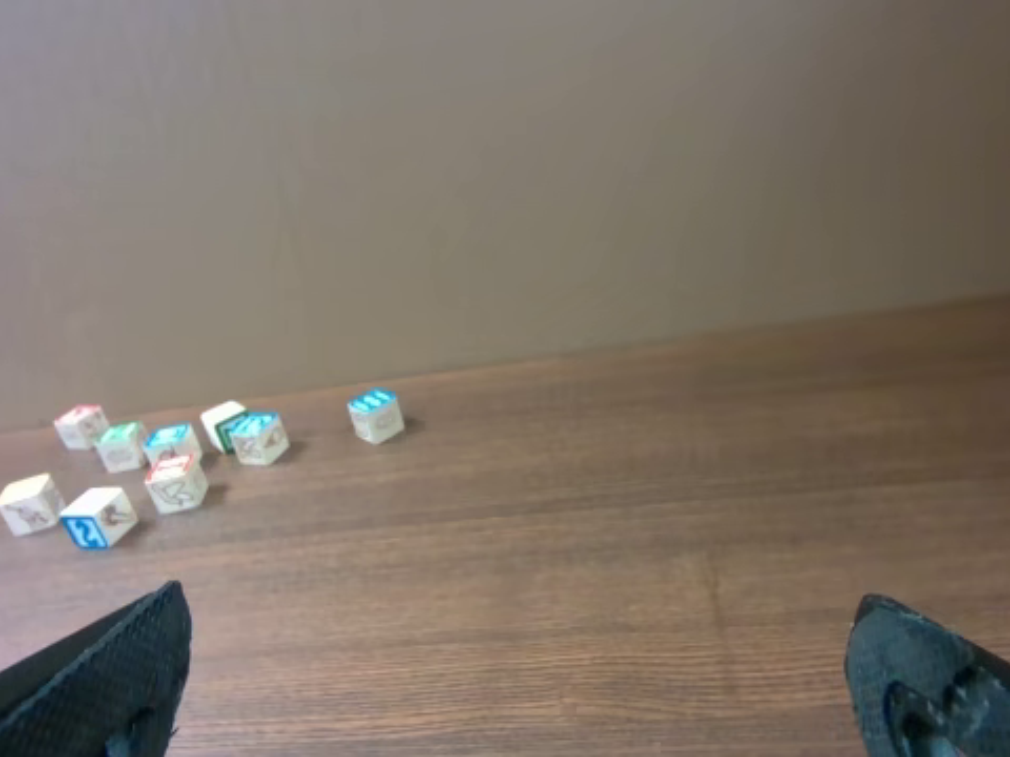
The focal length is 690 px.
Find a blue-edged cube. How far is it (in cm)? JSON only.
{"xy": [373, 408], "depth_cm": 52.8}
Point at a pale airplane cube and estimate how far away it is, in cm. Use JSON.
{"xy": [177, 482], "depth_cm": 48.6}
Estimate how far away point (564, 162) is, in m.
0.557
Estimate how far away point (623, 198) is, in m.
0.569
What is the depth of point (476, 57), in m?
0.523
